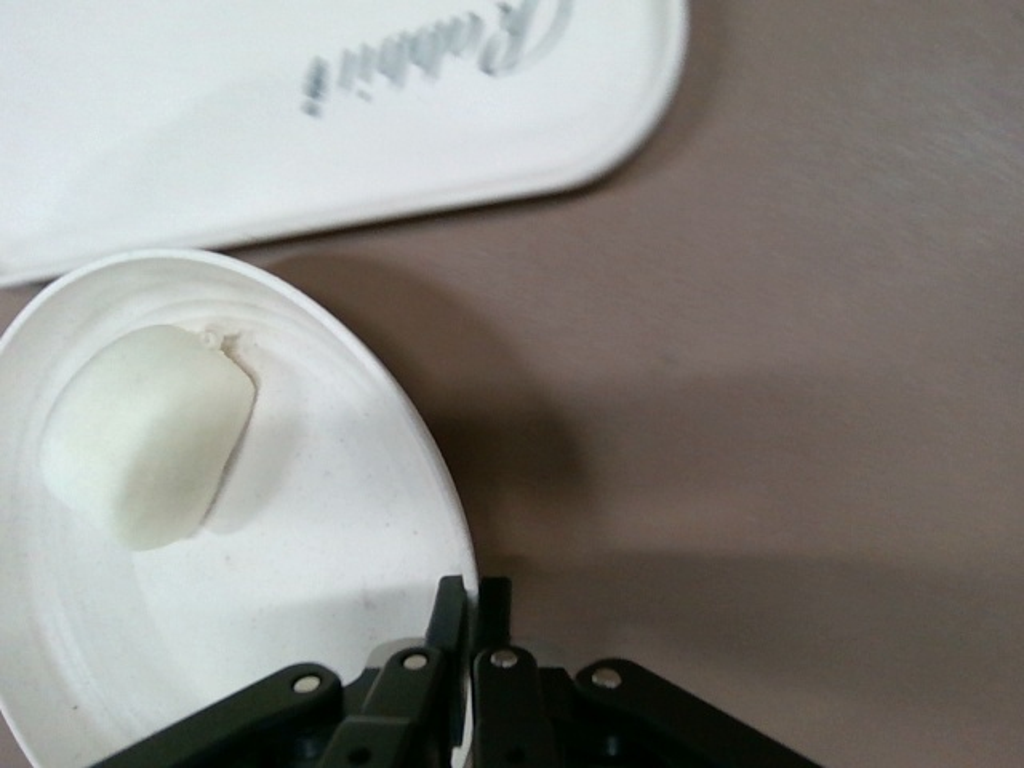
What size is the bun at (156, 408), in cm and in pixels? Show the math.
Physical size ≈ 5.6 cm
Endpoints: (95, 523), (196, 336)
Size in the image = √((196 − 95)² + (523 − 336)²) = 213 px
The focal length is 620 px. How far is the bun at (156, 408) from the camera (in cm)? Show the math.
Depth = focal length × physical size / size in the image = 620 × 5.6 / 213 = 16.3 cm
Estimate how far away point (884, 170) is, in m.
0.139
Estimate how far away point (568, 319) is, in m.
0.170
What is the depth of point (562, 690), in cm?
11.5
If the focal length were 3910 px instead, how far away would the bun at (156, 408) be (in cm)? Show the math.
Depth = focal length × physical size / size in the image = 3910 × 5.6 / 213 = 102.8 cm
